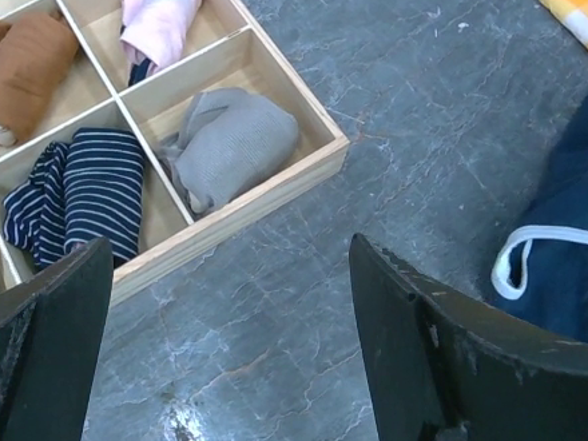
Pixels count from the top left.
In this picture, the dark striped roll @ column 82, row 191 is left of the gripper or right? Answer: left
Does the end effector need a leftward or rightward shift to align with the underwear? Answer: right
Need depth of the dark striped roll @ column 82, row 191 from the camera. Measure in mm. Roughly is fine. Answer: 331 mm
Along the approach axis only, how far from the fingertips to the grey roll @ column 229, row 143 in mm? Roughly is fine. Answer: 147 mm
